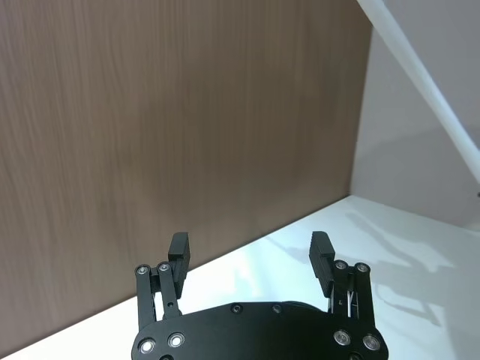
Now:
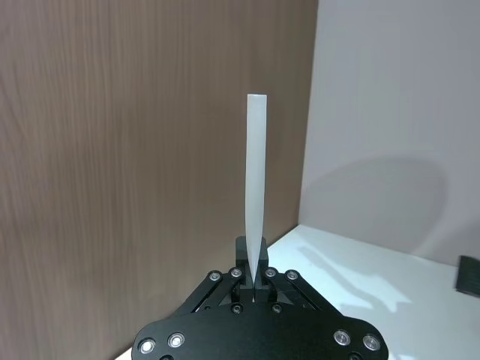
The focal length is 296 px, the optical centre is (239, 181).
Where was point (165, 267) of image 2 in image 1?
[222, 211]
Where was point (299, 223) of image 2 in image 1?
[351, 194]
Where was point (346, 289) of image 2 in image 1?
[388, 250]
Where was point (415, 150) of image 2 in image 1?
[478, 119]
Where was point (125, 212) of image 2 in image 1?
[192, 160]
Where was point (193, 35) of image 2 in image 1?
[250, 14]
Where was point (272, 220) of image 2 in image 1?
[322, 187]
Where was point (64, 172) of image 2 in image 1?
[150, 124]
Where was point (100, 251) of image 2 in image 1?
[174, 189]
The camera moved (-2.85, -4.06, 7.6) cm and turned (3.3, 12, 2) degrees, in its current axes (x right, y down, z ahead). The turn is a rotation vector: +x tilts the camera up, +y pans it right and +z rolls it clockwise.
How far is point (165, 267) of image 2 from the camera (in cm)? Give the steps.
Match in image 1: (222, 211)
Lens distortion: small
With the camera's turn undone = (222, 211) rotated by (-3.3, -12, -2) degrees = (159, 231)
Shift in y = 231 - 267 = -36 px
Pixels from centre = 231 - 181 = 50 px
Depth = (focal length * move down - pixels from centre * move ahead) / shift = (296 * (-4.06) - 50 * 7.6) / (-36) = (-1201.76 - 380) / (-36) = -1581.76 / (-36) = 43.9 cm
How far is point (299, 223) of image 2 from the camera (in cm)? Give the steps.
Match in image 1: (351, 194)
Lens distortion: small
With the camera's turn undone = (351, 194) rotated by (-3.3, -12, -2) degrees = (285, 207)
Shift in y = 207 - 223 = -16 px
Pixels from centre = 207 - 181 = 26 px
Depth = (focal length * move down - pixels from centre * move ahead) / shift = (296 * (-4.06) - 26 * 7.6) / (-16) = (-1201.76 - 197.6) / (-16) = -1399.36 / (-16) = 87.5 cm
